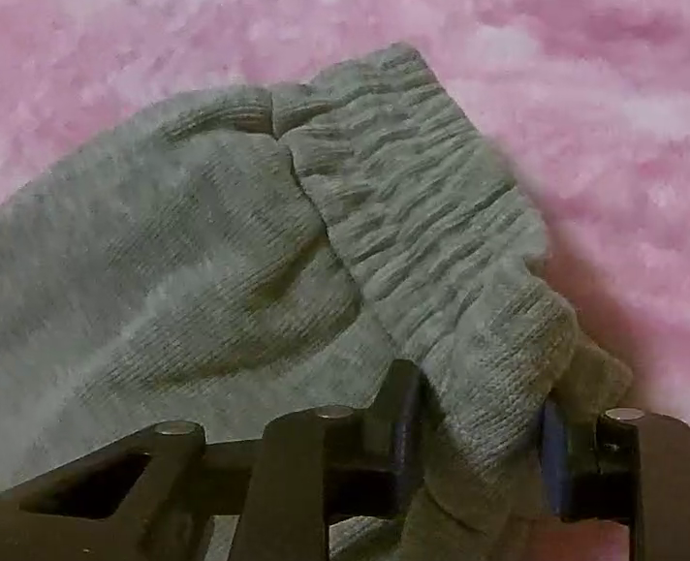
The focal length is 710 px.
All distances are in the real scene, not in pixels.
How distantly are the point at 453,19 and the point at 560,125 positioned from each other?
0.250 ft

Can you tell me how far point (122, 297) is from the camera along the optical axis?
0.169 m

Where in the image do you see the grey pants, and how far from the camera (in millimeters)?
(141, 296), 167 millimeters

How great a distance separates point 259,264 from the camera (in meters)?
0.158

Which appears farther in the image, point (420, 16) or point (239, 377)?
point (420, 16)

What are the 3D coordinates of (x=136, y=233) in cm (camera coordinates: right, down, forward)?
(-5.0, -1.0, 16.9)

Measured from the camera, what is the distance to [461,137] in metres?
0.154

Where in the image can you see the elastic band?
[423,199]

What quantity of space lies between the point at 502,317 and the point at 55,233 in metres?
0.114

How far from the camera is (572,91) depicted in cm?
23.8

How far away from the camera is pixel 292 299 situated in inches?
6.18

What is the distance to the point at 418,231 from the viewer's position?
0.486 ft

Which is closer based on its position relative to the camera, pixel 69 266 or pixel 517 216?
pixel 517 216

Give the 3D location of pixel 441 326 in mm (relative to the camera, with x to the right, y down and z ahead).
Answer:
(18, 9, 138)

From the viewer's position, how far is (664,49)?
0.765 ft

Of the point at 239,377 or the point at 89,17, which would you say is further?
the point at 89,17

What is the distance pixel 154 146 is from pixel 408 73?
0.064 m

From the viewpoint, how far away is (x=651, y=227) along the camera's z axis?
203mm

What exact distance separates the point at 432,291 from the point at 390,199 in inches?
0.93
